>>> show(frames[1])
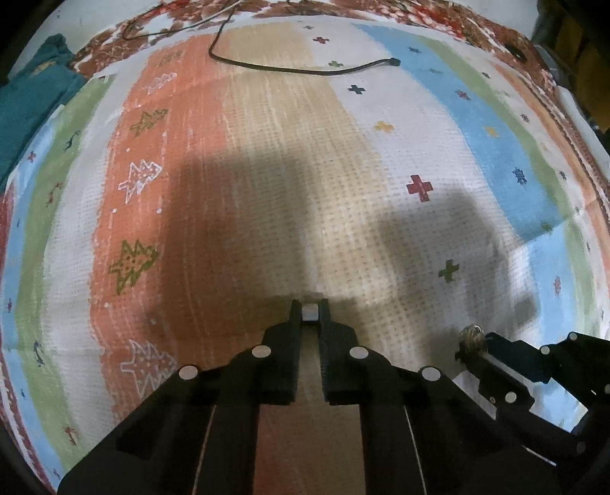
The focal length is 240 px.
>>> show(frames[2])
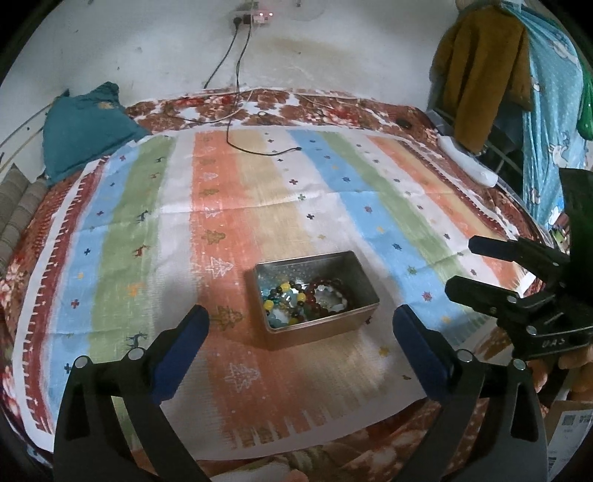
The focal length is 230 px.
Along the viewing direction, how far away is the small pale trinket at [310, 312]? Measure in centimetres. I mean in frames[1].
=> 11.2
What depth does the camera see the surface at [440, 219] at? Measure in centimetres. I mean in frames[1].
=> 13.5
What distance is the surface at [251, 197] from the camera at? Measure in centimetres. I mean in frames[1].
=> 13.4
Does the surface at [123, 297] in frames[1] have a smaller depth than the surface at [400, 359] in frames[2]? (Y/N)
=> Y
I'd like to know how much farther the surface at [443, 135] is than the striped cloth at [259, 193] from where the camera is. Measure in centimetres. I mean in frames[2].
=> 55.5
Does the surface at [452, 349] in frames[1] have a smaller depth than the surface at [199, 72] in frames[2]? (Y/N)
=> Y
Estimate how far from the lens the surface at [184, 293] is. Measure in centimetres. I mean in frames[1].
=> 11.5
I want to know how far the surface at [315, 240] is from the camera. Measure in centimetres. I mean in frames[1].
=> 12.8
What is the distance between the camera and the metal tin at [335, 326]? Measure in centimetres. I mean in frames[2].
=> 26.7
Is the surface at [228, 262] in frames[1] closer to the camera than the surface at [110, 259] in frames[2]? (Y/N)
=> Y
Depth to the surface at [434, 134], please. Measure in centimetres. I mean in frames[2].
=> 101.8
